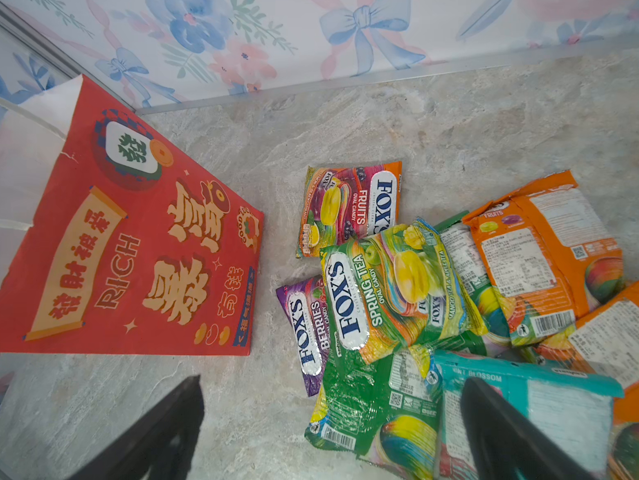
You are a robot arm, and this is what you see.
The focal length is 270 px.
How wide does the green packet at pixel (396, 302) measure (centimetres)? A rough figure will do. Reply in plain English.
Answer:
roughly 14 cm
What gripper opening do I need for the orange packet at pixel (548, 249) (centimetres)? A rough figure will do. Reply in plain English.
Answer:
I'd put it at 12 cm.
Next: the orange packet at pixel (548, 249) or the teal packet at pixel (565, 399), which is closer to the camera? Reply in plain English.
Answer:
The teal packet is nearer.
